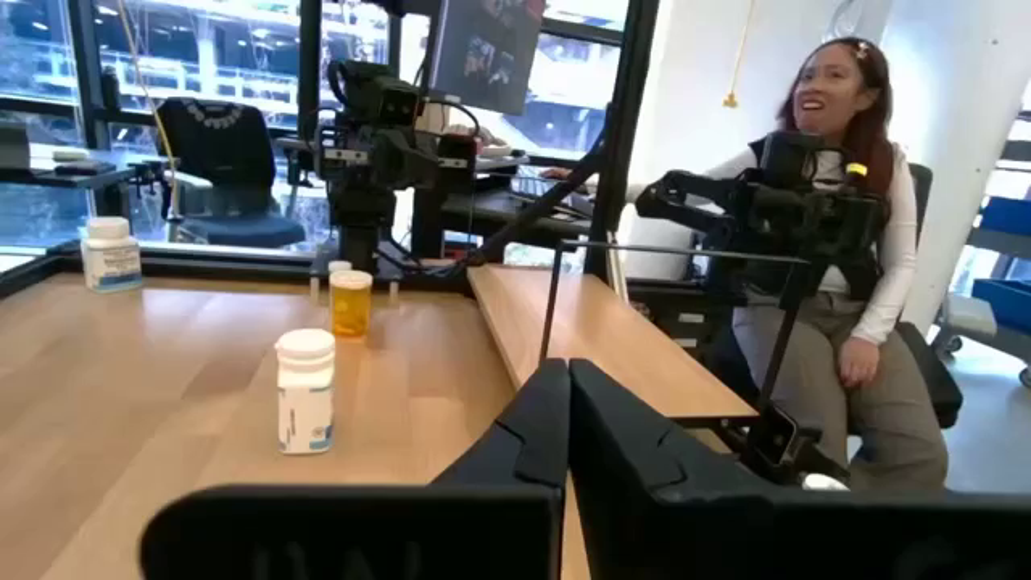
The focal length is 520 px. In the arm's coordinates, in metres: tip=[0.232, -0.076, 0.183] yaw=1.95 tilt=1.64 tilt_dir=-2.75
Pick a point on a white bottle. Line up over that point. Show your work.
White bottle: at (306, 347)
Spot straight below the gripper: below the picture
Error right in the picture: about -0.146 m
Error up in the picture: about 0.246 m
Picture right, in the arm's axes = (cos(yaw), sin(yaw)) = (cos(1.95), sin(1.95)) = (-0.370, 0.929)
Picture up, in the arm's axes = (-sin(yaw), cos(yaw)) = (-0.929, -0.370)
Move = error right * picture right + error up * picture up = -0.146 * (-0.370, 0.929) + 0.246 * (-0.929, -0.370) = (-0.175, -0.227) m
Goal = tip + move = (0.232, -0.076) + (-0.175, -0.227) = (0.057, -0.303) m
Distance to move = sqrt((-0.175)^2 + (-0.227)^2) = 0.287 m
Already lined up (within 0.02 m)? 0.287 >= 0.02, so no
